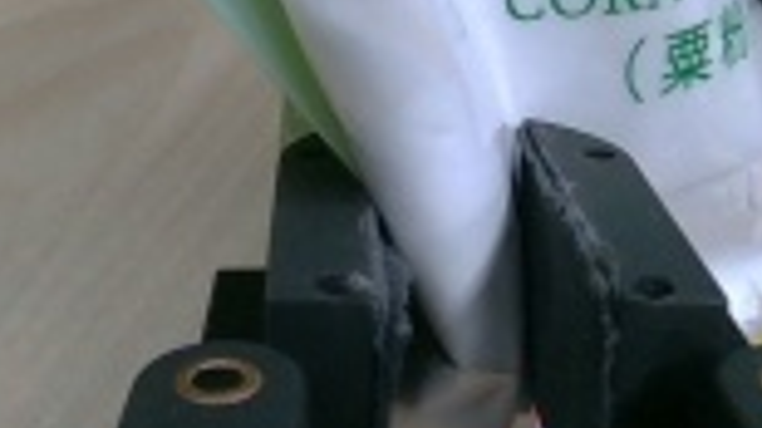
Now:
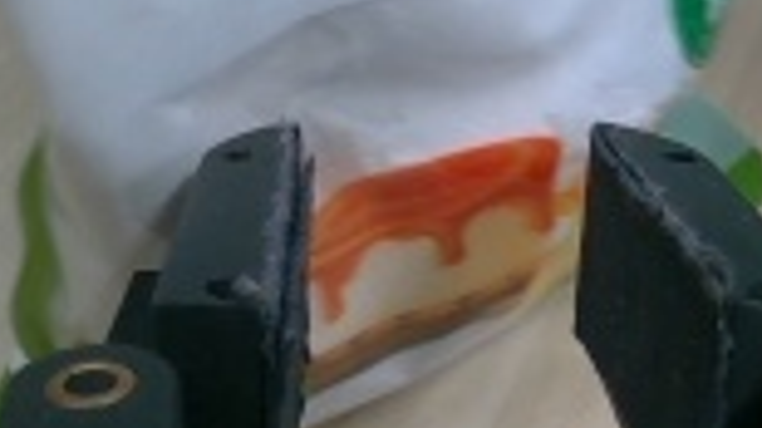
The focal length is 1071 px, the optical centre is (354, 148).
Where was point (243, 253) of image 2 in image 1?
on the gripper
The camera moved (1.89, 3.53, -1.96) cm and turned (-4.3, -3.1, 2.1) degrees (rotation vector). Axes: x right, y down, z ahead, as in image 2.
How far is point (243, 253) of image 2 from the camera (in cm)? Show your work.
In image 1: it moves with the camera, so can't triangulate
Estimated depth ~ 7.8 cm
